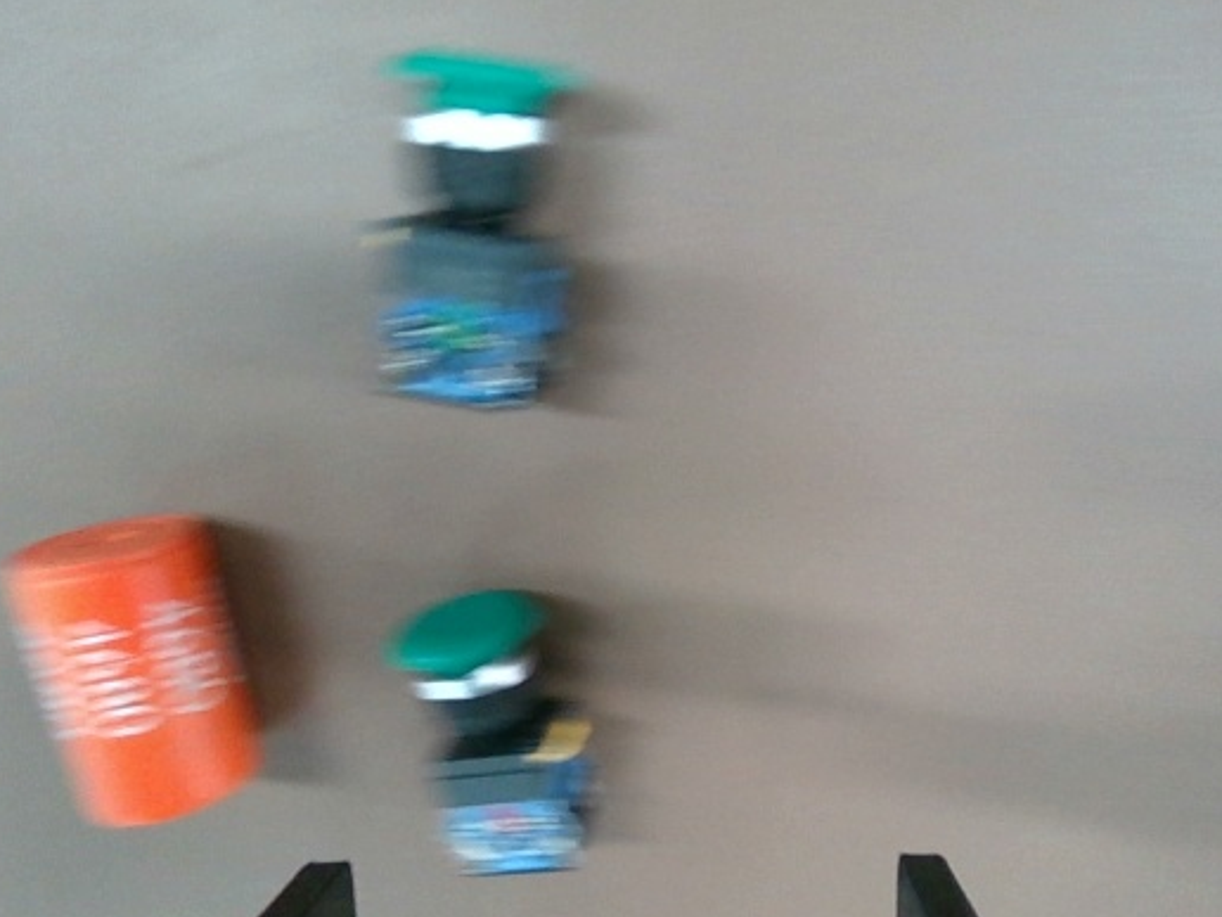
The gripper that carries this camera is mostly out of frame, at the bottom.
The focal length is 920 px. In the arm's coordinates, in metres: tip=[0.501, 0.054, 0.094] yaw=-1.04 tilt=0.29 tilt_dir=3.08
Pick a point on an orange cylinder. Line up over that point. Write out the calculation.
Orange cylinder: at (133, 667)
Spot straight below the gripper: (713, 631)
Gap right in the image ≈ -0.157 m
Gap up in the image ≈ -0.003 m
Image right, in the arm's axes = (cos(yaw), sin(yaw)) = (cos(-1.04), sin(-1.04)) = (0.506, -0.862)
Image up, in the arm's axes = (-sin(yaw), cos(yaw)) = (0.862, 0.506)
Move = gap right * image right + gap up * image up = -0.157 * (0.506, -0.862) + (-0.003) * (0.862, 0.506) = (-0.082, 0.134) m
Target = tip + move = (0.501, 0.054) + (-0.082, 0.134) = (0.419, 0.188) m
Length of the move = sqrt((-0.082)^2 + 0.134^2) = 0.157 m
Lined up already (within 0.02 m)? 0.157 >= 0.02, so no
